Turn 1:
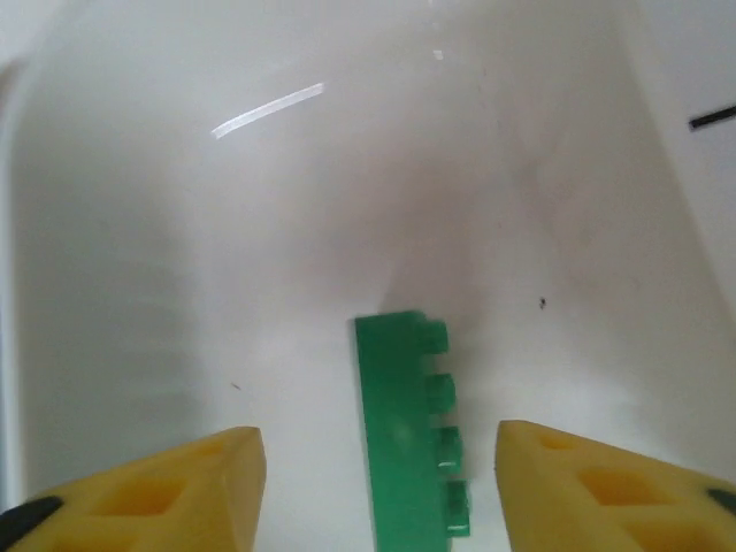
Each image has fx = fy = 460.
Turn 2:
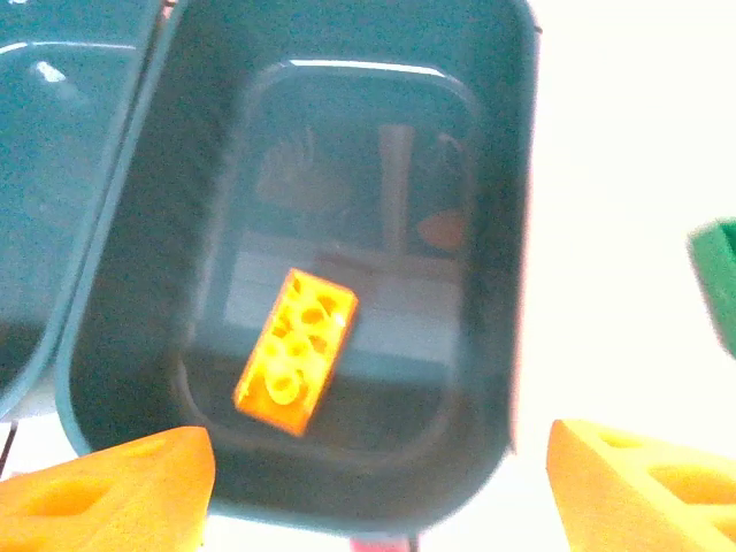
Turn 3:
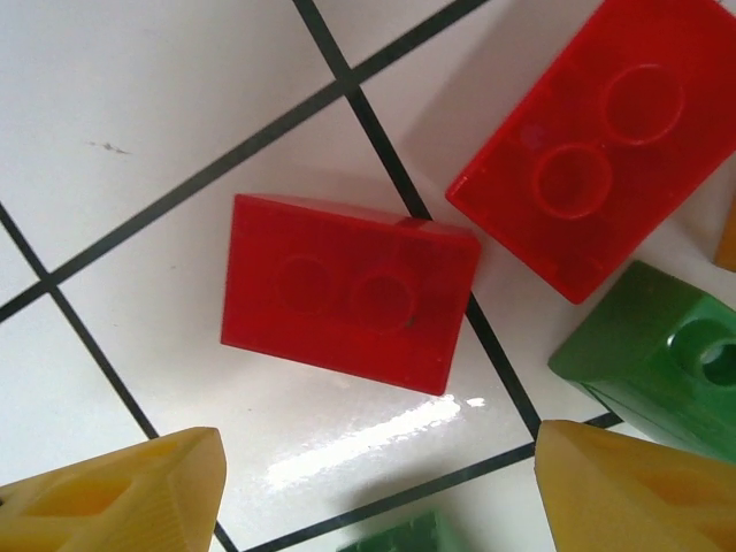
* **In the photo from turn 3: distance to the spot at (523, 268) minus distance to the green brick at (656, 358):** 2.5 cm.
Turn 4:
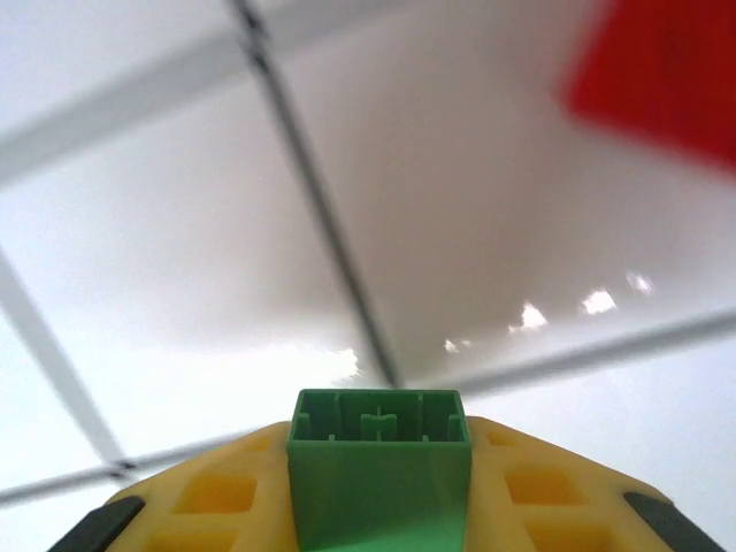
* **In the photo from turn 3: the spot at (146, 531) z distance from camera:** 6.4 cm.
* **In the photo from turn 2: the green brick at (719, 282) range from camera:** 20.4 cm.
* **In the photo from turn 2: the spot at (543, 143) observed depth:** 23.4 cm.
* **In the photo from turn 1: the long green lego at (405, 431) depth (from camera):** 12.9 cm.
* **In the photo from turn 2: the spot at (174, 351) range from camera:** 21.7 cm.
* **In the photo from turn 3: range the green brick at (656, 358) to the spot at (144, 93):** 12.4 cm.
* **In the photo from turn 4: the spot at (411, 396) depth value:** 8.7 cm.
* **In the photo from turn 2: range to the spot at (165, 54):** 19.7 cm.
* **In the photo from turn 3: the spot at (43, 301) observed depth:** 12.8 cm.
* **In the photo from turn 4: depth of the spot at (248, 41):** 10.3 cm.
